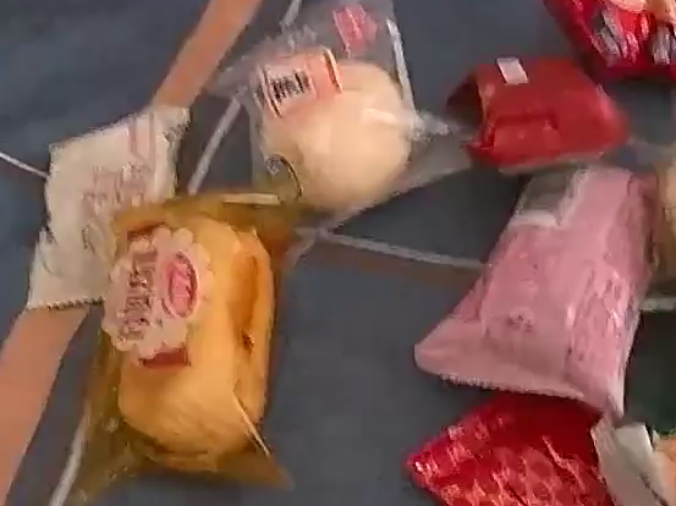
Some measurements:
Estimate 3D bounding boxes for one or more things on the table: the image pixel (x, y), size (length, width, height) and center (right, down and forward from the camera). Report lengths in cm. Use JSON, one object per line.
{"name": "yellow cake package", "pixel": [179, 381], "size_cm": [9.5, 5.3, 4.3], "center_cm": [-4.3, 2.7, 22.1]}
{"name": "clear plastic wrapped bun", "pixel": [350, 150], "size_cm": [4.9, 3.7, 4.1], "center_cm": [0.5, -3.3, 26.1]}

